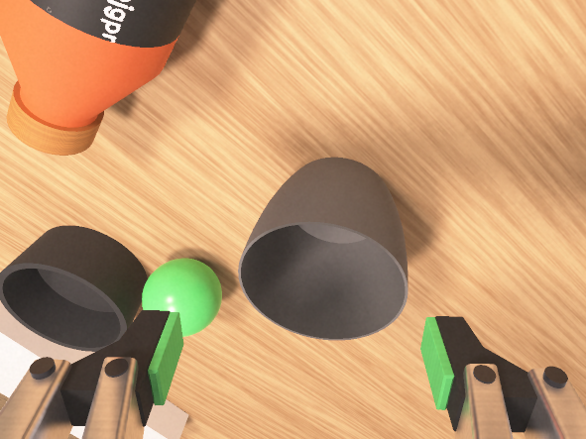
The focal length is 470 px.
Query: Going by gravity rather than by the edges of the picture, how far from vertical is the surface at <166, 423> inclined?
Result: 0 degrees.
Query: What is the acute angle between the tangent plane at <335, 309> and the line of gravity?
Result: 4 degrees.
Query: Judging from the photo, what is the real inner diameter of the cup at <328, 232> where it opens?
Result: 6.1 centimetres.
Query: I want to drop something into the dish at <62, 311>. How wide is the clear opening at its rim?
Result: 6.3 centimetres.
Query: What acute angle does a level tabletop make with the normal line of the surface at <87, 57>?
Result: 63 degrees.
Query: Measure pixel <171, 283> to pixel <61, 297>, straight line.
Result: 10.0 centimetres.
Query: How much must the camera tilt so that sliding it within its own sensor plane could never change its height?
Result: 42 degrees.
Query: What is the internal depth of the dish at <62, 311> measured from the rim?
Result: 2.4 centimetres.
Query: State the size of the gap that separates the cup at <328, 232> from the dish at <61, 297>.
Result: 9.0 centimetres.
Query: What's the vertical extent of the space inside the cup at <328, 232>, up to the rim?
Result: 5.0 centimetres.
